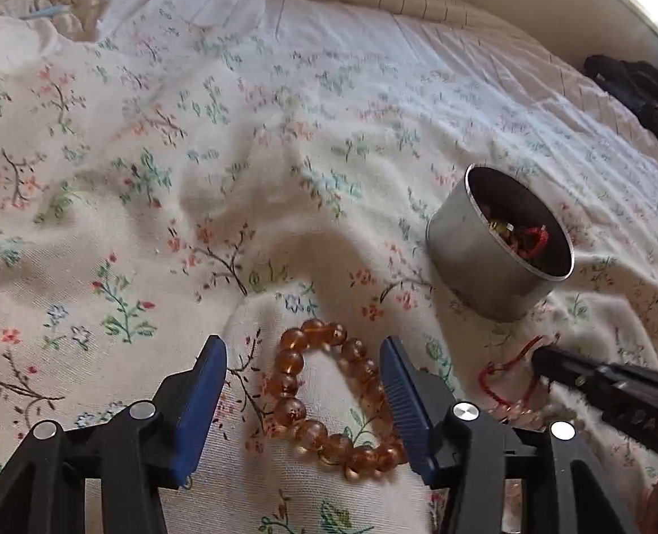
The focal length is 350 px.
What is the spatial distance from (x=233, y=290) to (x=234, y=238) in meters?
0.036

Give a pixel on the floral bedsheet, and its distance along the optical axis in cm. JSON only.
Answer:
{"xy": [77, 227], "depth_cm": 14.7}

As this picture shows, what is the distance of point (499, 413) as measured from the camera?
6.17 inches

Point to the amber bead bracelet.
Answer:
(337, 405)

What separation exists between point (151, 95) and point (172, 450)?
0.322m

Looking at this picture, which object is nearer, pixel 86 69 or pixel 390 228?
pixel 390 228

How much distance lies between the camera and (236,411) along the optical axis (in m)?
0.125

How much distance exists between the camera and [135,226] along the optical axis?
0.182 meters

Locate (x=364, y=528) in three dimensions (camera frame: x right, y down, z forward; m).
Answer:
(0.014, 0.091, 0.096)

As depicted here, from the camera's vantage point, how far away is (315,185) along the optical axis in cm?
20.1

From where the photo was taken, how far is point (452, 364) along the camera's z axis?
167 millimetres

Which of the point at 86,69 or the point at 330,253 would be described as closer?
the point at 330,253

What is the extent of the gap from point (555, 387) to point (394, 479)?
0.428ft

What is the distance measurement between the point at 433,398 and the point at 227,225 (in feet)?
0.525

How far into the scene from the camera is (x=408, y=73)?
0.426 meters

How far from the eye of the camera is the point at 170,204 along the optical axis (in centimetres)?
20.0

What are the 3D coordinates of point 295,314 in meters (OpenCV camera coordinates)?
(-0.015, 0.022, 0.160)

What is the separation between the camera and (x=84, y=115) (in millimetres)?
215

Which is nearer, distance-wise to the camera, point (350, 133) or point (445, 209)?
point (445, 209)
